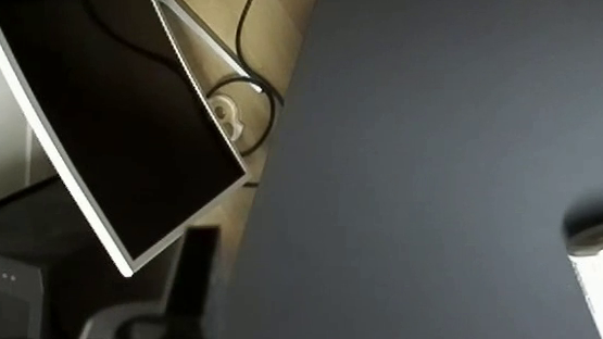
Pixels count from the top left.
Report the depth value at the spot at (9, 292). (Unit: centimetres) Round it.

114 centimetres

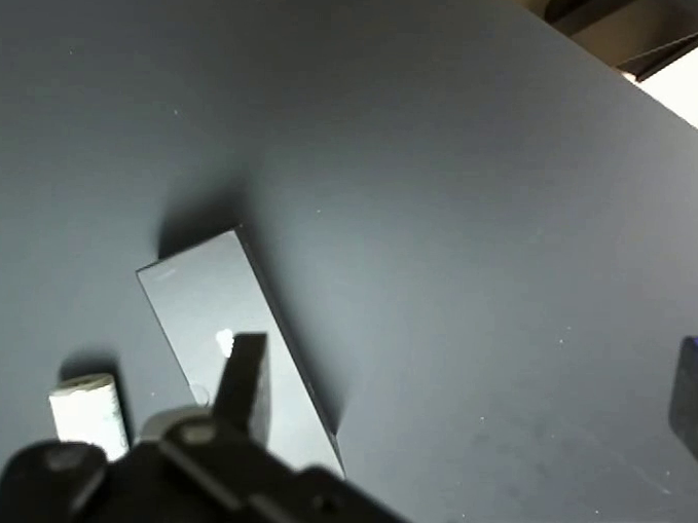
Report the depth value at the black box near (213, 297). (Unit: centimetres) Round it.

53 centimetres

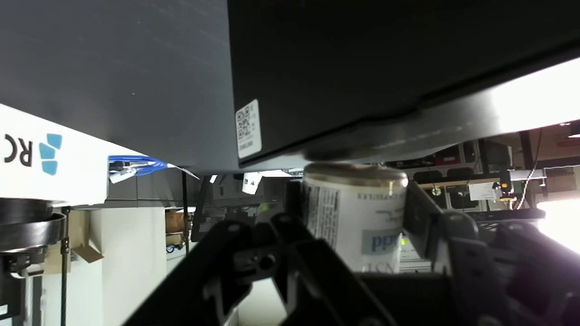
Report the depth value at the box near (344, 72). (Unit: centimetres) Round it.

10 centimetres

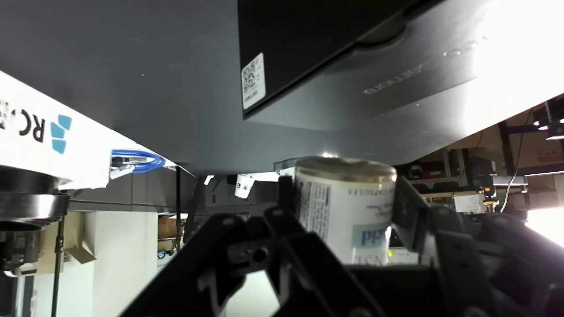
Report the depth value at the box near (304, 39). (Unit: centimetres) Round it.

14 centimetres

